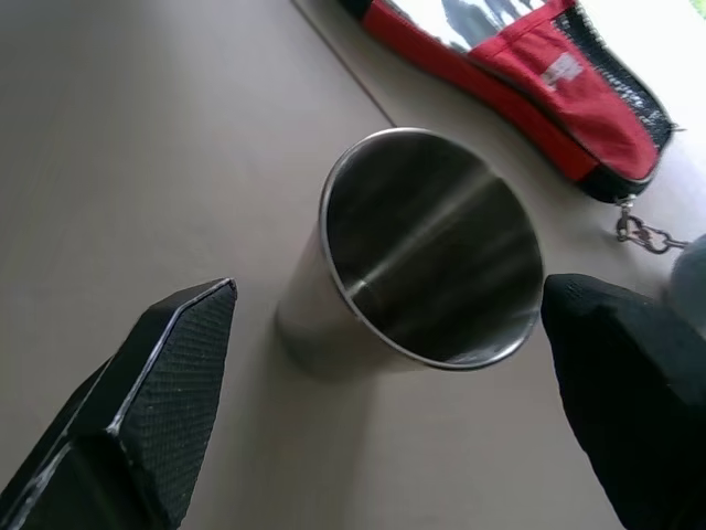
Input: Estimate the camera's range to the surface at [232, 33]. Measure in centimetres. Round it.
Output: 21 centimetres.
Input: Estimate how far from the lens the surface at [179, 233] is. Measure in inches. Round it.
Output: 6 inches.
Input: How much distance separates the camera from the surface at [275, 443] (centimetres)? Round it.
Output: 14 centimetres.
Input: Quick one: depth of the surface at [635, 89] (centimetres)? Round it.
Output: 29 centimetres.
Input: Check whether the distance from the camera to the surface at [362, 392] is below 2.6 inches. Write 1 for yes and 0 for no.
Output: 0
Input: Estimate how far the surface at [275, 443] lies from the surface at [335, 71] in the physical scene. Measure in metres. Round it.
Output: 0.18 metres.
